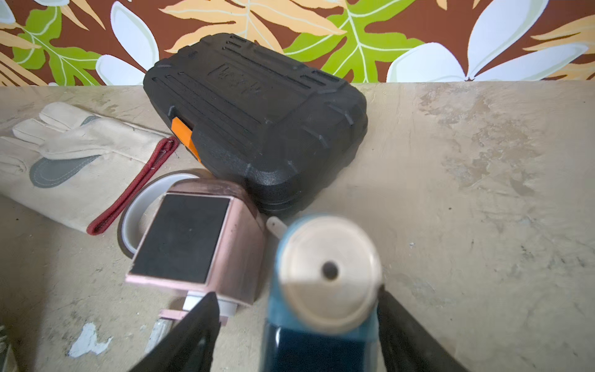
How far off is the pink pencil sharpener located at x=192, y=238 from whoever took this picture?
around 113mm
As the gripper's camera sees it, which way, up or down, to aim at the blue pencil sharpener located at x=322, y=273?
up
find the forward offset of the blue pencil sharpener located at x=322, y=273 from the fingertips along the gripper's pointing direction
around 5mm
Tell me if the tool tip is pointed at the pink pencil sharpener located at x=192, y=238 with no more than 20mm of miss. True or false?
false
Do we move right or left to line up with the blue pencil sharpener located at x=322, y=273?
right
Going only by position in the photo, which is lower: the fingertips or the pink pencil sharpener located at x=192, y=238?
the fingertips
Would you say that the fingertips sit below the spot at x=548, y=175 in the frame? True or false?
true
